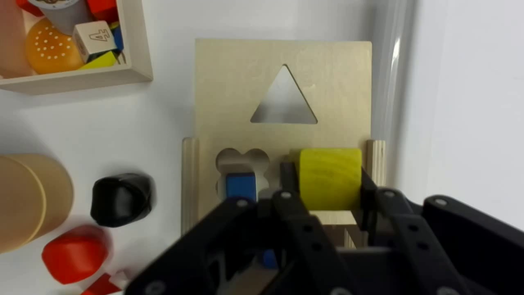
1. If you're looking at the black block at 122,199 in the image and want to look at the yellow block at 330,179 next, which way do you shift your gaze, right or left?
right
2. If the picture were reflected across its vertical centre line, is the blue block at 240,186 then to the left or right of the yellow block at 330,179?
right
3. With one ping from a sonar on the camera, would it pick up the echo off the yellow block at 330,179 before the one off the black block at 122,199?
yes
4. Does hugging the left side of the frame give more or less clearance from the black block at 122,199 than hugging the right side?
less
5. A robot reported the blue block at 240,186 as the less distant object compared with the yellow block at 330,179. Was that report accurate?
no
